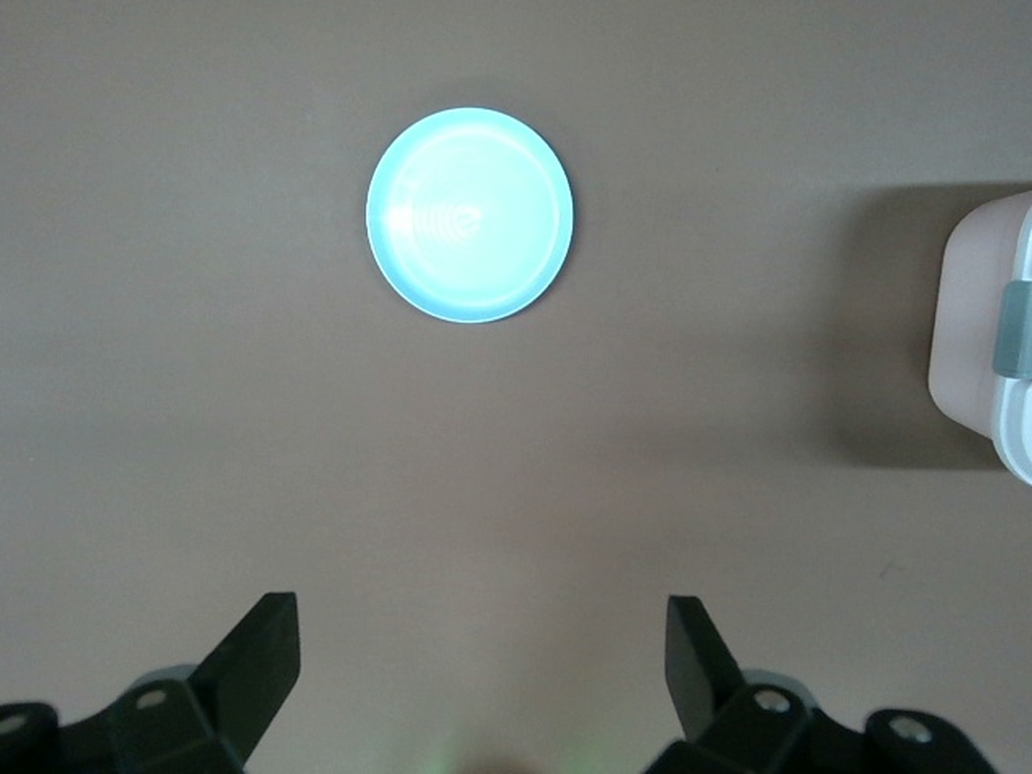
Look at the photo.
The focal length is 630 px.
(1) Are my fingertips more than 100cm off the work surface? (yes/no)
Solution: No.
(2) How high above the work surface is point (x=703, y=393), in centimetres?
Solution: 0.0cm.
